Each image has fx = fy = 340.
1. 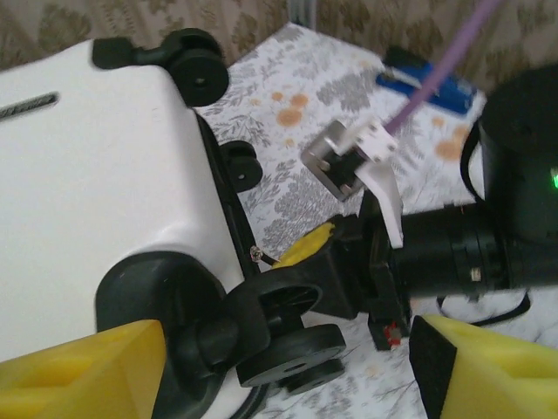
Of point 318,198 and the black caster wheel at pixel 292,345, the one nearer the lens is the black caster wheel at pixel 292,345.
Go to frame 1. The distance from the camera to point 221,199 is 280 millimetres.
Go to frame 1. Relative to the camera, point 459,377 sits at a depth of 70 millimetres.
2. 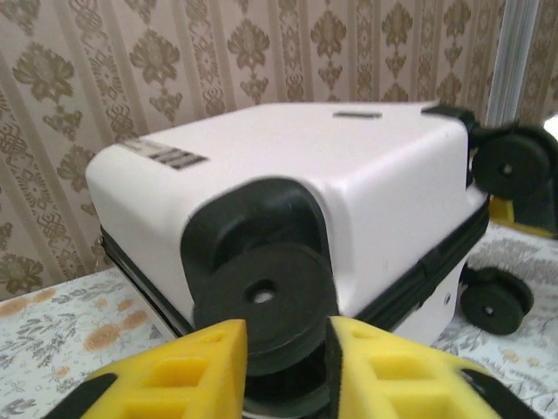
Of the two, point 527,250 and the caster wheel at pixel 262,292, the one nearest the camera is the caster wheel at pixel 262,292.
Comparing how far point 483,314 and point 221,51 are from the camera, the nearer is point 483,314.
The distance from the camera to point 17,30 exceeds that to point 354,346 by 343 millimetres.
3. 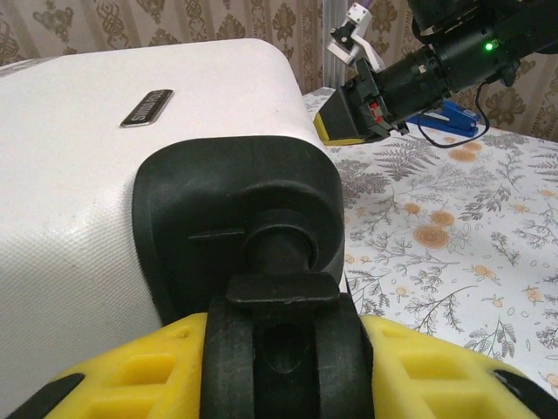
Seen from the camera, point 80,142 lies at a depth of 145 millimetres.
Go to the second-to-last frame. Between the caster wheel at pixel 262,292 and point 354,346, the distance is 71 millimetres.
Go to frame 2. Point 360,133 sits 273 millimetres from the camera.
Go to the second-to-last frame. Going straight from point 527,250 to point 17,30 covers 726 millimetres.
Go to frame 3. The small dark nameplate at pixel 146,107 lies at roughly 169 millimetres from the camera.
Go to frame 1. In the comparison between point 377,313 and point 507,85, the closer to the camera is point 507,85.
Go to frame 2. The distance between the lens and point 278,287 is 134 millimetres.
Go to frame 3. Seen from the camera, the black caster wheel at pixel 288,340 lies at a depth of 79 millimetres.
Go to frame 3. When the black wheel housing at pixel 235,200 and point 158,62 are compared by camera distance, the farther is point 158,62.
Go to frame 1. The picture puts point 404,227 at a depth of 211 millimetres.
